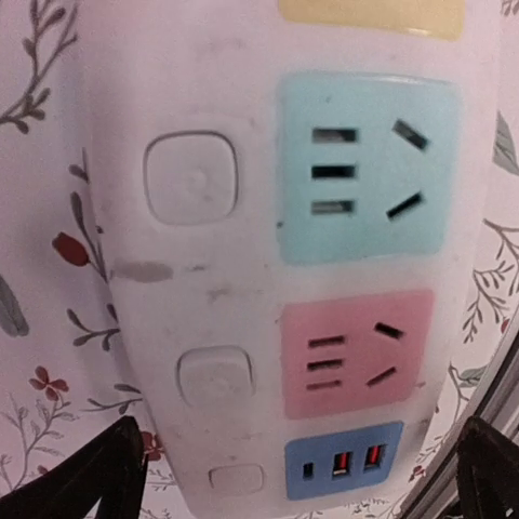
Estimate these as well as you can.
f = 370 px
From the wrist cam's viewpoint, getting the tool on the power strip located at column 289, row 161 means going up.
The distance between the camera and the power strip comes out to 5.9 cm.
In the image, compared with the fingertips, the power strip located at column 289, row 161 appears higher.
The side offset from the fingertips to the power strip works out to 0.2 cm to the left.
